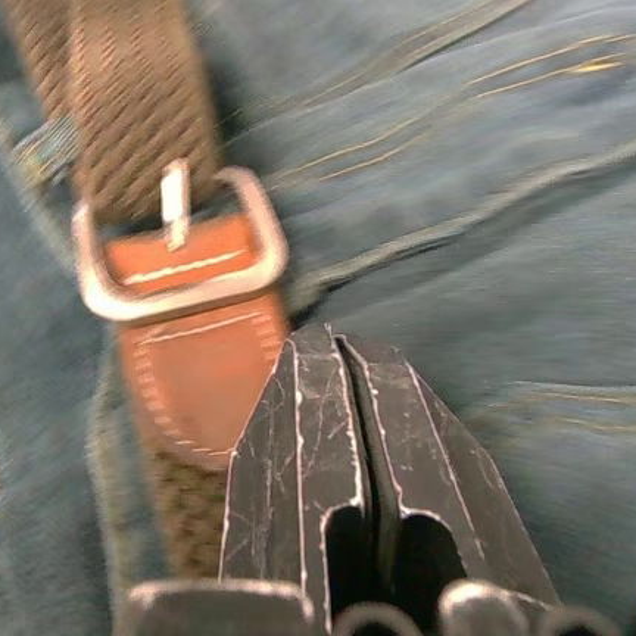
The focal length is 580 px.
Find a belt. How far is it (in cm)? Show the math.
Pixel: (186, 290)
Edges: (78, 274), (272, 208)
Apparent size = sqrt((272 - 78)^2 + (274 - 208)^2) = 205 px
Real size: about 4.4 cm
Depth = focal length * real size / apparent size = 580 * 4.4 / 205 = 12.4 cm
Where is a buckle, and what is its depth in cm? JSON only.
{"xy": [114, 304], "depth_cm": 11.6}
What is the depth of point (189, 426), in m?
0.105
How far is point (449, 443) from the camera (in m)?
0.068
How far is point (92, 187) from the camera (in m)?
0.129
